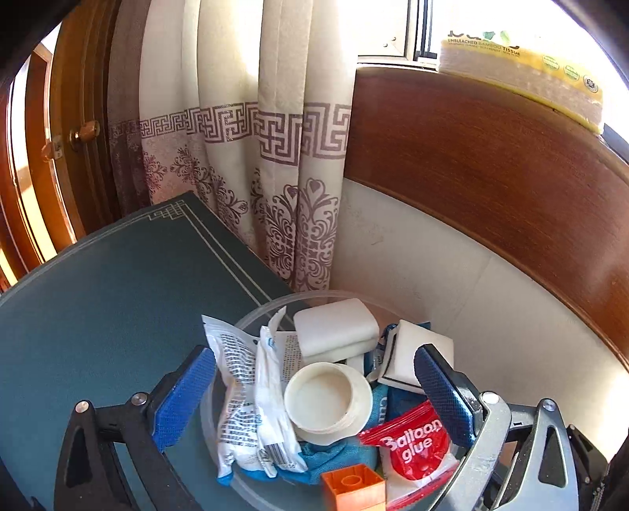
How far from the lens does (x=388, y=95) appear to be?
0.148 meters

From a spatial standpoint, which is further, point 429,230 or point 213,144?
point 213,144

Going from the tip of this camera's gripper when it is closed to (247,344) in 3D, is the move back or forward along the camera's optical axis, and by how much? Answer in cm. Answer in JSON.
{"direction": "forward", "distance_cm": 4.9}

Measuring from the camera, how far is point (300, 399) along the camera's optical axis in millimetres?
153

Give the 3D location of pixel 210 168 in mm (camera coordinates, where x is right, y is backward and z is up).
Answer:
(-152, -299, 155)

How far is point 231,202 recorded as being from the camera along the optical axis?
0.314m

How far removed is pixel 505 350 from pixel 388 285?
0.143 metres

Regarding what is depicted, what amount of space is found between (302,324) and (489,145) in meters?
0.191

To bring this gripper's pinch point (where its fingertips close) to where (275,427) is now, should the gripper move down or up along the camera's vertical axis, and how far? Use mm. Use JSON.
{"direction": "down", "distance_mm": 58}

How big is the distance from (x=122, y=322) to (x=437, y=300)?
360 millimetres

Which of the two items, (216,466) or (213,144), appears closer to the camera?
(216,466)

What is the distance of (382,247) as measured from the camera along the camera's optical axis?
23.9 centimetres

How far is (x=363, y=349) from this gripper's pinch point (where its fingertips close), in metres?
0.066

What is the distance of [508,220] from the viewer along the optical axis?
0.126 metres

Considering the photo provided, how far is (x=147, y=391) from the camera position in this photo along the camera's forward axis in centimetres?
17.7

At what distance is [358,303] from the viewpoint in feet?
0.653

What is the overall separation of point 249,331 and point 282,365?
0.155 feet

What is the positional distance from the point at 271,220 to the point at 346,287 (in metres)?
0.123

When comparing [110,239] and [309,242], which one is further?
[110,239]

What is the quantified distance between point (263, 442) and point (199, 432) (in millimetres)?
91

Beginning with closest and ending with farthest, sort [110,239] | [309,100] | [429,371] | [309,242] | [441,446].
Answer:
[429,371], [441,446], [309,100], [309,242], [110,239]

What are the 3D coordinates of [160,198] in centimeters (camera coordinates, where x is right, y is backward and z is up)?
(-41.2, -51.9, 20.7)

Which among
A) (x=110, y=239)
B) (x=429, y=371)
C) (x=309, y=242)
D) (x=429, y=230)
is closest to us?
(x=429, y=371)

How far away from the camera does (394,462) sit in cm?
11.9

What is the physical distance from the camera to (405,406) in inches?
6.03

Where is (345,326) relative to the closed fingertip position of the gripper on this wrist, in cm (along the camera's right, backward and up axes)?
(2.2, -4.7, -0.3)

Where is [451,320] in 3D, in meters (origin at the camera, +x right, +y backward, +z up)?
(0.131, -0.206, -0.042)
